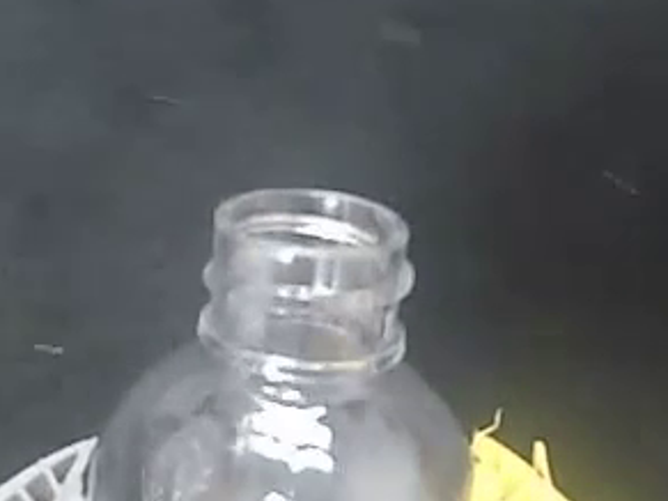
> Depth reading at the point at <63, 361>? Answer in millimetres. Leave out the unit.
196
> Tell me the distance from the viewpoint to the point at <193, 76>. Answer in millimetres. Leave out the unit.
182
> Tell me the distance from the viewpoint to the point at <56, 58>. Answer in millimetres. Leave out the unit.
180
> Is the camera more than 90 mm away from the point at <517, 191>? Answer yes or no.
yes
> Could you estimate how far the point at <53, 210> is from the camera? Answer in millimetres. Leave out the unit.
188
> Depth reading at the point at <630, 345>? Answer in millimetres. Leave out the unit.
196
> Give me the range from the camera to the point at <556, 111>. Answer in millimetres. Leave out the unit.
184
